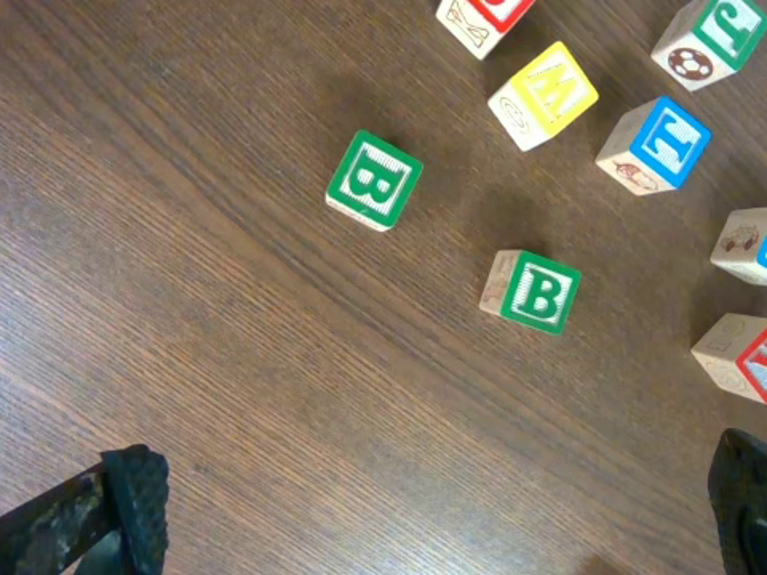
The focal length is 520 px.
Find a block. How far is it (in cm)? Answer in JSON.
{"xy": [547, 95], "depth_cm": 21.6}
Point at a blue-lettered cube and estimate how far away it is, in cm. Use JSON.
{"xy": [657, 142], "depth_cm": 22.5}
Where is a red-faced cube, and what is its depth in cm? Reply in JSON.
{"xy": [747, 352], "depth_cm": 24.1}
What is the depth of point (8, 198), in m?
0.209
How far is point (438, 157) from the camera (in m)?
0.240
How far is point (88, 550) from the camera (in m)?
0.077
